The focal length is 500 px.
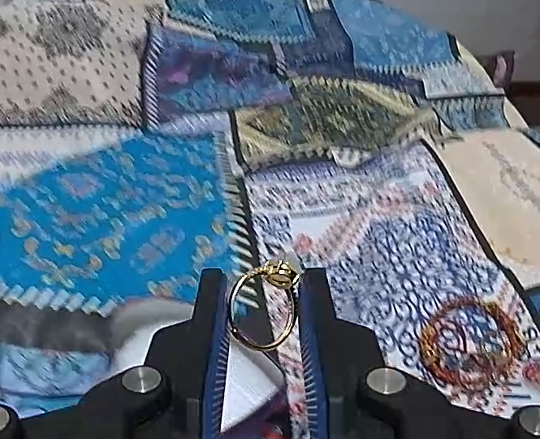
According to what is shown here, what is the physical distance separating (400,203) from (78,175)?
255 millimetres

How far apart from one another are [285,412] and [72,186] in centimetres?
23.9

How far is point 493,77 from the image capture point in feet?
5.200

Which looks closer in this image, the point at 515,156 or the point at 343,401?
the point at 343,401

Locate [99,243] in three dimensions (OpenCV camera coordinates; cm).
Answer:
(-12.0, 1.9, 33.9)

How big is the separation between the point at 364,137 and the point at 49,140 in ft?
1.180

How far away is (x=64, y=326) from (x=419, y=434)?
0.847 ft

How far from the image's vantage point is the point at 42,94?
0.558 metres

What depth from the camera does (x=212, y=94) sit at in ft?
2.181

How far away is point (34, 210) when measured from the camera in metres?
0.337

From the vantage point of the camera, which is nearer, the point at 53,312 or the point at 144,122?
the point at 53,312

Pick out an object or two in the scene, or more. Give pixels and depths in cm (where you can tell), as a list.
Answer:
- patterned bedspread [101, 205]: 36.7 cm
- beaded bracelet [468, 339]
- gold ring [256, 306]

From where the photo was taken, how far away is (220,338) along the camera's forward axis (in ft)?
0.320

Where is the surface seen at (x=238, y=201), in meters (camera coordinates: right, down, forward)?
(-0.024, -0.014, 0.386)

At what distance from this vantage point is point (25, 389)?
24.8 cm

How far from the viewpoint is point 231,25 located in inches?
30.39

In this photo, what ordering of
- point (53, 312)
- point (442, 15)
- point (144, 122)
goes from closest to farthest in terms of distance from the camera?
point (53, 312), point (144, 122), point (442, 15)

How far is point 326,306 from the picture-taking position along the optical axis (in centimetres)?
10.6
